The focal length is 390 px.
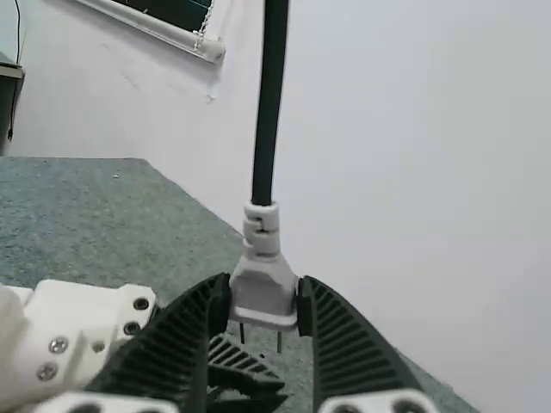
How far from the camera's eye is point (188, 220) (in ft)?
2.138

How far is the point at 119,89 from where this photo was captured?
84.8 cm

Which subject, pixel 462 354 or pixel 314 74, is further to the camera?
pixel 314 74

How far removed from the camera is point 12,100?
3.759 ft

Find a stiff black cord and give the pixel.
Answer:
(268, 120)

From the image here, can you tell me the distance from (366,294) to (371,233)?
90 mm

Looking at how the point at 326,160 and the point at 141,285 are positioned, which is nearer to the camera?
the point at 141,285

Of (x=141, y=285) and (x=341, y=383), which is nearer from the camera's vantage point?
(x=341, y=383)

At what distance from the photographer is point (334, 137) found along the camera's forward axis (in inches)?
22.42

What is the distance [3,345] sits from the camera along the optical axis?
111 mm

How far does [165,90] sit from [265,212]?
741 mm

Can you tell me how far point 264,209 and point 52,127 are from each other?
1122 millimetres

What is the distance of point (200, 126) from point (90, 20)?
425 mm

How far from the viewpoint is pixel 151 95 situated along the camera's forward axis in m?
0.792

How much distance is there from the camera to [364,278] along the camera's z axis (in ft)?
1.845

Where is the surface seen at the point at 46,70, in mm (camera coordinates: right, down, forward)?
(-621, -358, 1015)

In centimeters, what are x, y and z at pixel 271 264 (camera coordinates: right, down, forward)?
(-0.3, 1.5, 10.3)

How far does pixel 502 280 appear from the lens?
46.2 cm
